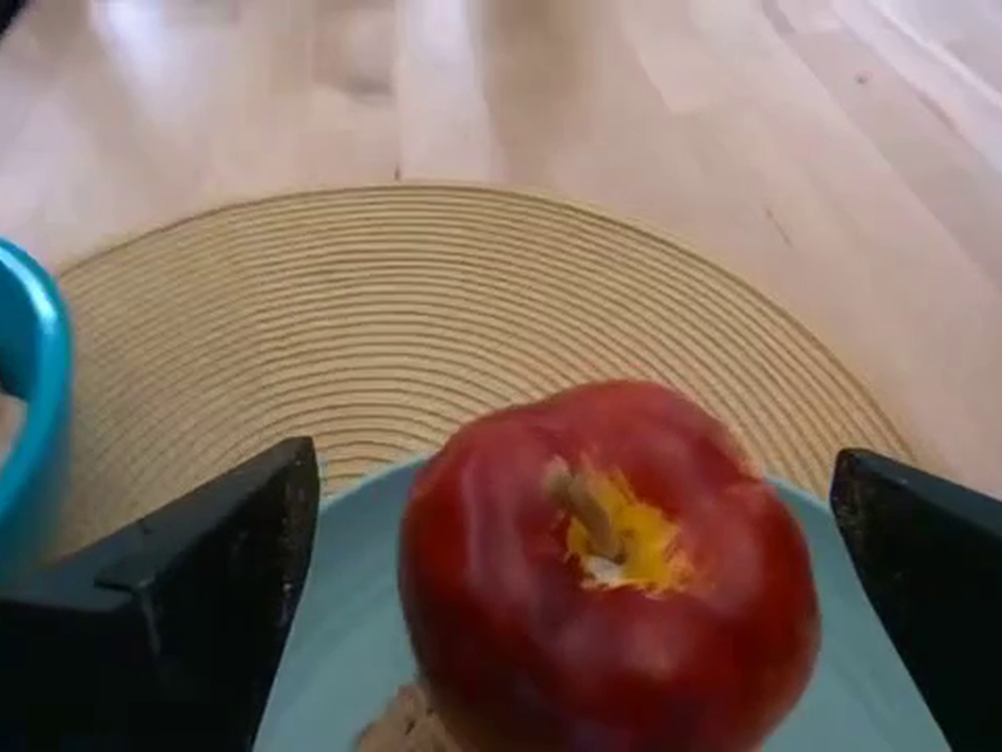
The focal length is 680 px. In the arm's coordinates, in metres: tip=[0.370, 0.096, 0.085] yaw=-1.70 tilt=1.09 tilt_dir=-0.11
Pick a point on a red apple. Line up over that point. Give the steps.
Red apple: pixel (608, 560)
Spot straight below the gripper: (587, 488)
Offset right in the picture ~ 0.002 m
Offset up in the picture ~ -0.015 m
Picture right, in the arm's axes = (cos(yaw), sin(yaw)) = (cos(-1.70), sin(-1.70)) = (-0.129, -0.992)
Picture up, in the arm's axes = (-sin(yaw), cos(yaw)) = (0.992, -0.129)
Move = offset right * picture right + offset up * picture up = 0.002 * (-0.129, -0.992) + (-0.015) * (0.992, -0.129) = (-0.015, 0.000) m
Goal = tip + move = (0.370, 0.096) + (-0.015, 0.000) = (0.355, 0.096) m
Distance to move = sqrt((-0.015)**2 + 0.000**2) = 0.015 m
Already lined up (within 0.02 m)? 0.015 < 0.02, so yes
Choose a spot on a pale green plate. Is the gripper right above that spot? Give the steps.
Pale green plate: pixel (330, 650)
Spot straight below the gripper: (587, 488)
Offset right in the picture ~ -0.055 m
Offset up in the picture ~ -0.004 m
Picture right, in the arm's axes = (cos(yaw), sin(yaw)) = (cos(-1.70), sin(-1.70)) = (-0.129, -0.992)
Picture up, in the arm's axes = (-sin(yaw), cos(yaw)) = (0.992, -0.129)
Move = offset right * picture right + offset up * picture up = -0.055 * (-0.129, -0.992) + (-0.004) * (0.992, -0.129) = (0.003, 0.055) m
Goal = tip + move = (0.370, 0.096) + (0.003, 0.055) = (0.373, 0.151) m
Distance to move = sqrt(0.003**2 + 0.055**2) = 0.055 m
Lined up (within 0.02 m)? 0.055 >= 0.02, so no
